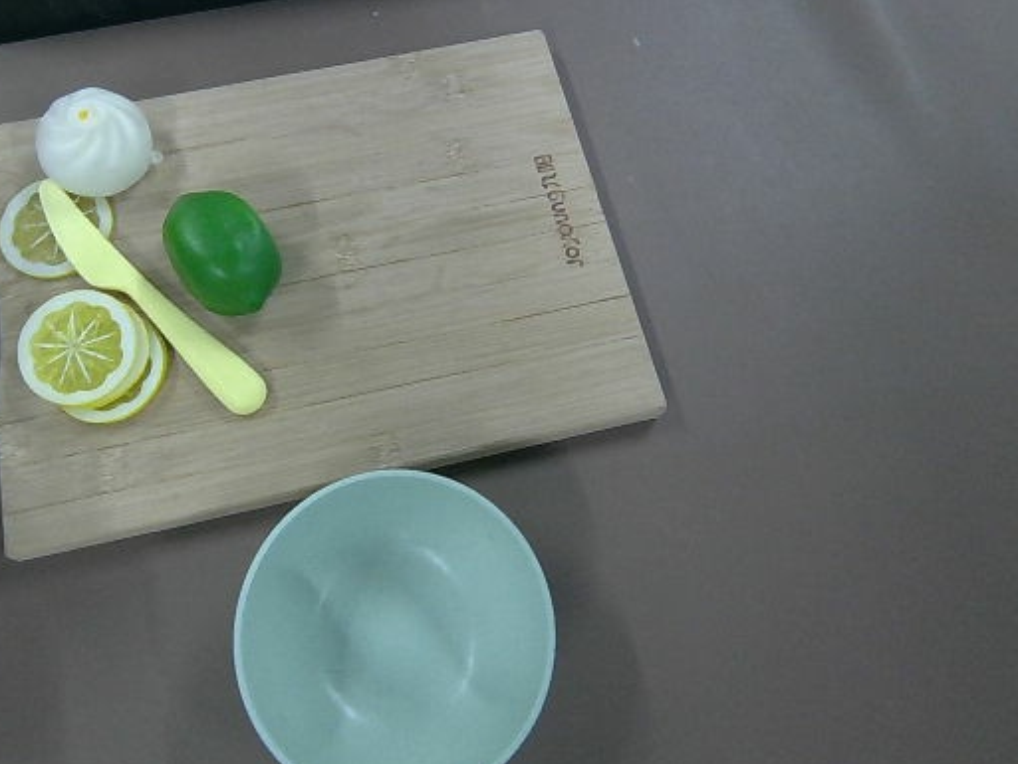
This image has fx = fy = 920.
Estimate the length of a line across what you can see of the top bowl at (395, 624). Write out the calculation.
True size ≈ 13.6 cm
Opposite edges: (235, 631), (552, 631)
Size in pixels = 552 − 235 = 317 px
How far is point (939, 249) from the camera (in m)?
0.524
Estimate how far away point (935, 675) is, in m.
0.440
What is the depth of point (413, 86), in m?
0.538
